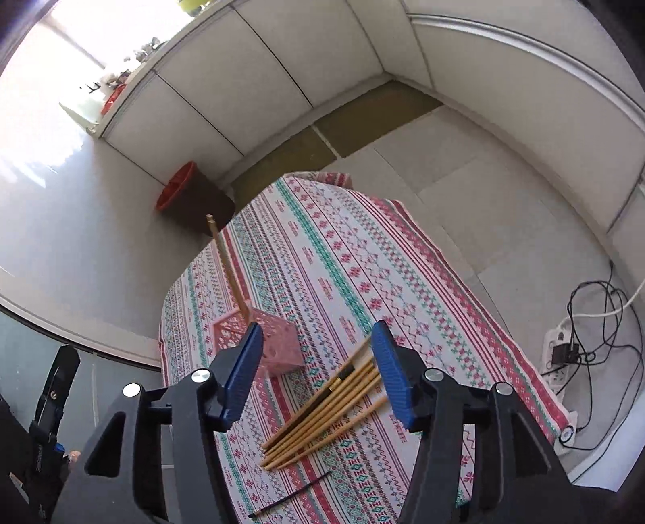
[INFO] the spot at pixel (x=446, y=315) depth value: 0.261m
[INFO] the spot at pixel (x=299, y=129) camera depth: 1.074m
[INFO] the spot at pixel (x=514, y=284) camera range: 0.429m
